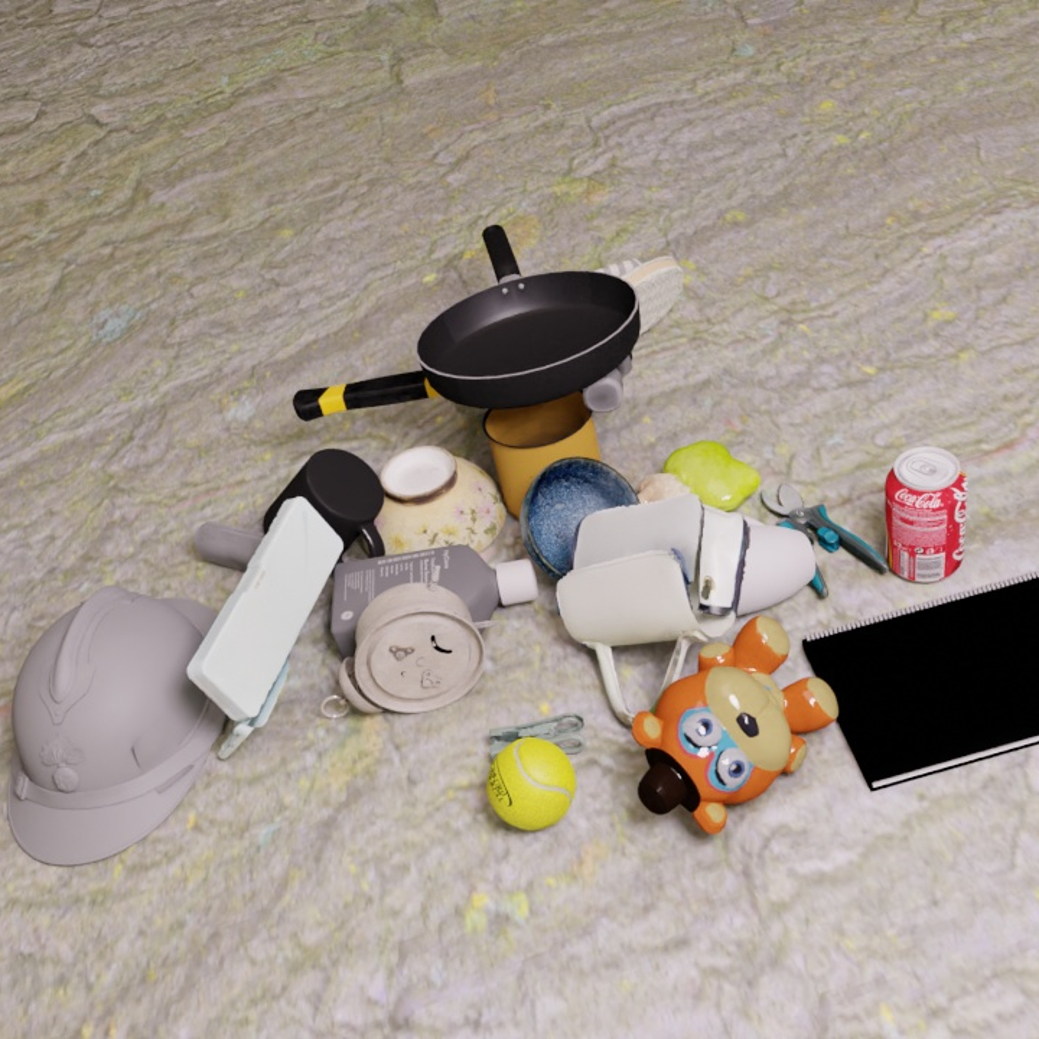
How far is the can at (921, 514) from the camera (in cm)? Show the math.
Edges: (925, 446), (925, 583)
Real size ≈ 11.1 cm
Size in the image = 583 - 446 = 137 px
Focal length ≈ 1320 px
Distance from the camera = focal length × real size / size in the image = 1320 × 11.1 / 137 = 106.9 cm
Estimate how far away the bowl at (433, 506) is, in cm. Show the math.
Edges: (376, 517), (508, 517)
Real size ≈ 12.3 cm
Size in the image = 508 - 376 = 132 px
Distance from the camera = focal length × real size / size in the image = 1320 × 12.3 / 132 = 123.0 cm
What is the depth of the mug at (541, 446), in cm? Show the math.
Edges: (493, 410), (518, 517)
Real size ≈ 10.1 cm
Size in the image = √((518 - 493)² + (517 - 410)²) = 110 px
Distance from the camera = focal length × real size / size in the image = 1320 × 10.1 / 110 = 121.2 cm
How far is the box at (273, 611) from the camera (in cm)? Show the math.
Edges: (343, 542), (219, 757)
Real size ≈ 20.5 cm
Size in the image = √((343 - 219)² + (757 - 542)²) = 248 px
Distance from the camera = focal length × real size / size in the image = 1320 × 20.5 / 248 = 109.1 cm
